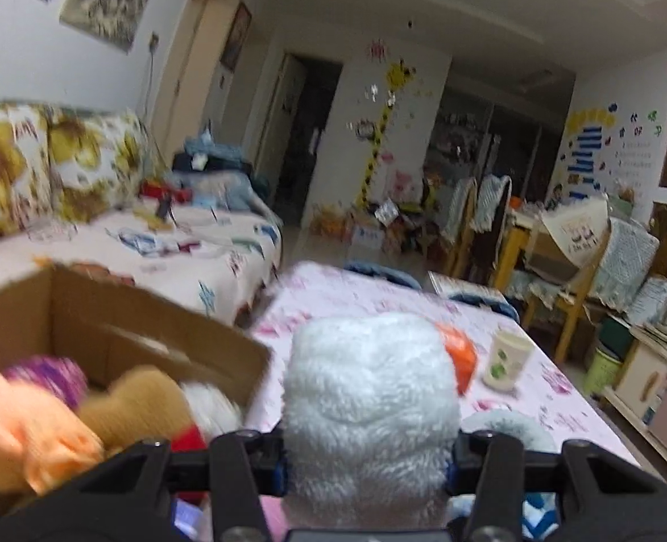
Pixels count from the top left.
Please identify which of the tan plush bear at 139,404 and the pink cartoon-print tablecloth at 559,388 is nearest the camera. the tan plush bear
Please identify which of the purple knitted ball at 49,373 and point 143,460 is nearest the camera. point 143,460
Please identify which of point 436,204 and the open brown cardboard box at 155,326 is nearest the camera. the open brown cardboard box at 155,326
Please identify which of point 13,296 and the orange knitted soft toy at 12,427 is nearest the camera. the orange knitted soft toy at 12,427
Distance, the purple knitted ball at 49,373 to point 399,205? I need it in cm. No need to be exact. 390 cm
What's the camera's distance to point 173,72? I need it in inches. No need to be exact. 95 in
